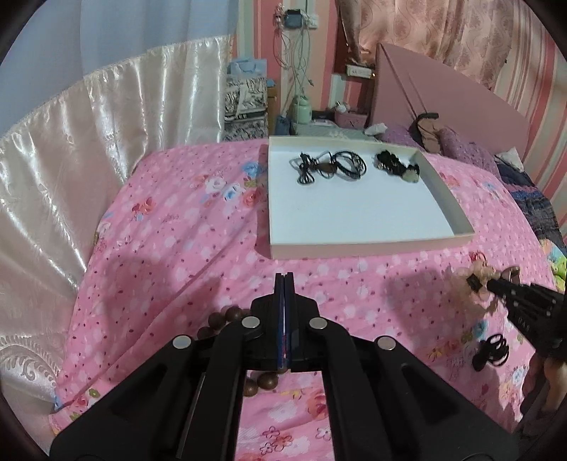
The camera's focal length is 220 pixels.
Which of the two, the surface at <232, 95> or the surface at <307, 270>, is further from the camera?
Answer: the surface at <232, 95>
How far is the surface at <447, 219> from where the picture was taken?
Answer: 0.318 meters
Which sits in front relative to the camera, the surface at <272, 399> or the surface at <468, 224>?
Answer: the surface at <272, 399>
What depth would a depth sensor at the camera report for the surface at <281, 108>?
Answer: 1.197 meters
Is distance camera to the surface at <459, 224> smaller than 0.6 meters?
Answer: yes
How far is it from the surface at <232, 95> over to the surface at <307, 270>?
Answer: 0.776 meters
how far the surface at <447, 219> from the surface at <281, 108>
Answer: 1.167 meters
